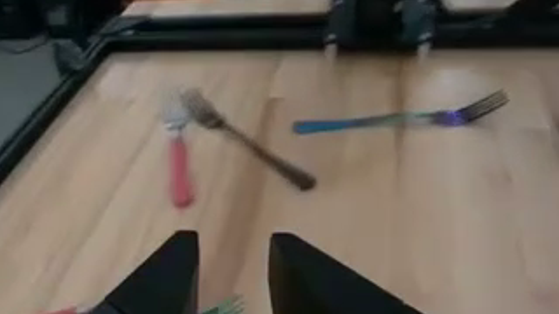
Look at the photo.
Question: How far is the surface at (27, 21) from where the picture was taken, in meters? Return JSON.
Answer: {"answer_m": 2.921}

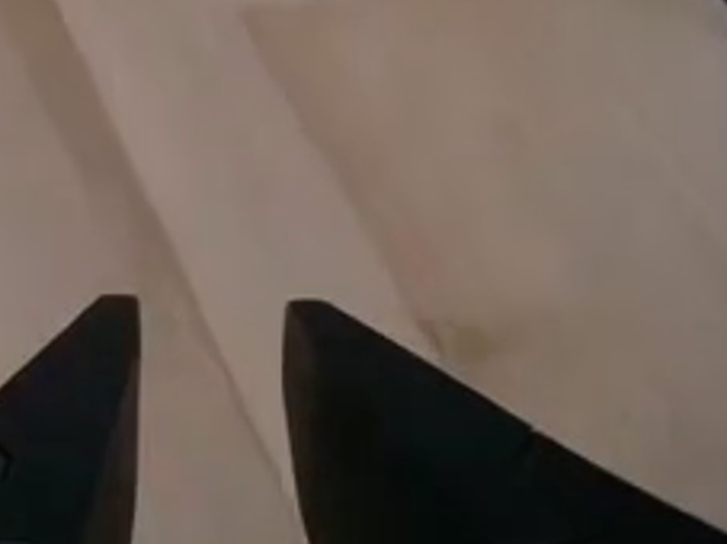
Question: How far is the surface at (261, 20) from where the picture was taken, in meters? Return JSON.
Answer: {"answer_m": 0.281}

